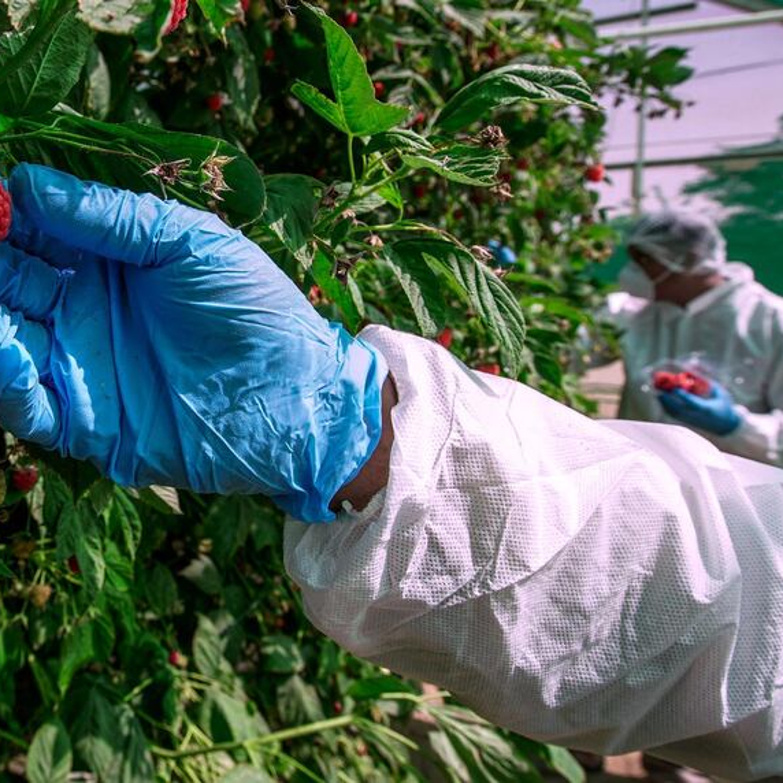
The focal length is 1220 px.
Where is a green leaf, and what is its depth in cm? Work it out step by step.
Pixel: (153, 153)
Edge pixels: (14, 145), (263, 186)
Apparent span = sqrt((263 - 14)^2 + (186 - 145)^2) = 252 px
Real span: about 8.5 cm
Depth = focal length * real span / apparent span = 1220 * 8.5 / 252 = 41.2 cm
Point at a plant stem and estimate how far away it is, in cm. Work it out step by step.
Pixel: (260, 739)
Edge pixels: (153, 753), (353, 720)
Apparent span = sqrt((353 - 153)^2 + (753 - 720)^2) = 203 px
Real span: about 12.3 cm
Depth = focal length * real span / apparent span = 1220 * 12.3 / 203 = 73.9 cm
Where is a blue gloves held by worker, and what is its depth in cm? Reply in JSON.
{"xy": [138, 338], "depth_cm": 43.9}
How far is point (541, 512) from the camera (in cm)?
45.1
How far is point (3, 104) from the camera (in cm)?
37.1
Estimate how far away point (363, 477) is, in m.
0.457
